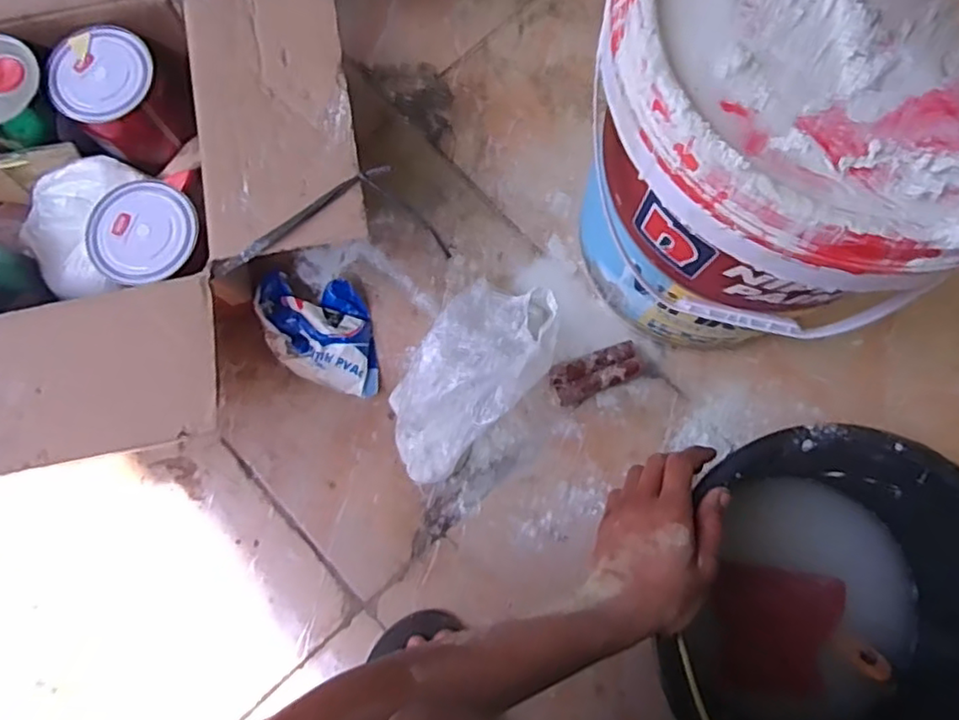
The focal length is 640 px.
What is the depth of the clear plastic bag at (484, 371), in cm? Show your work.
Edges: (552, 292), (399, 454)
Actual span: about 22.5 cm
Span in the image = sqrt((552 - 399)^2 + (454 - 292)^2) = 223 px
Distance from the camera = focal length * actual span / span in the image = 640 * 22.5 / 223 = 64.6 cm
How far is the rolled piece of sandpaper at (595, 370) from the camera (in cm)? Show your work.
Edges: (554, 391), (637, 355)
Actual span: about 9.8 cm
Span in the image = sqrt((637 - 554)^2 + (391 - 355)^2) = 90 px
Distance from the camera = focal length * actual span / span in the image = 640 * 9.8 / 90 = 69.7 cm
